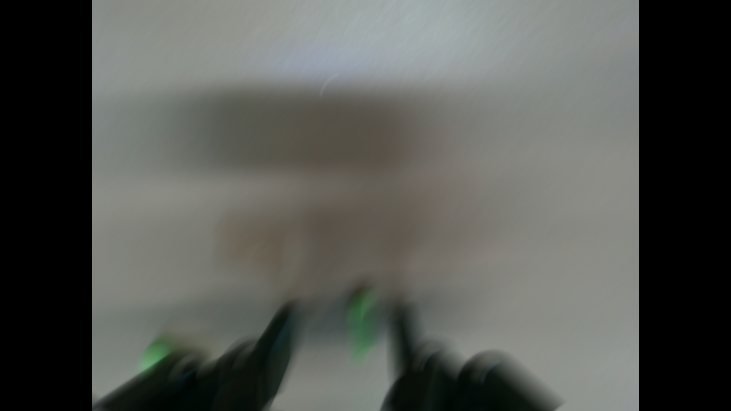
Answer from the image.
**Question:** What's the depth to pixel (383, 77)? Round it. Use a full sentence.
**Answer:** The camera is separated from pixel (383, 77) by 0.12 meters.

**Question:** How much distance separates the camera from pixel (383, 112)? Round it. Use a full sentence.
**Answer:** The estimated depth of pixel (383, 112) from the camera is 0.13 meters.

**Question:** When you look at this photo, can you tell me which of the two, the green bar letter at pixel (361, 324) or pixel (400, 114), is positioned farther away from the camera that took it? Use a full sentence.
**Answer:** Between the green bar letter at pixel (361, 324) and pixel (400, 114), the more distant from the lens is the green bar letter at pixel (361, 324).

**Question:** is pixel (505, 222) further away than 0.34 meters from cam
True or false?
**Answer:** false

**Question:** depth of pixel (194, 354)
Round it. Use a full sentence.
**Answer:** The distance from the camera to pixel (194, 354) is 0.17 meters.

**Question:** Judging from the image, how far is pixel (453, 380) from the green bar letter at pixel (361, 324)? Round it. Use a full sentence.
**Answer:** A straight line from pixel (453, 380) to the green bar letter at pixel (361, 324) would be 0.05 meters long.

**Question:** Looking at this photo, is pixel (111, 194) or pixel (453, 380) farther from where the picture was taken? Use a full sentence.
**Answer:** Given pixel (111, 194) and pixel (453, 380), the farther one from the lens is pixel (111, 194).

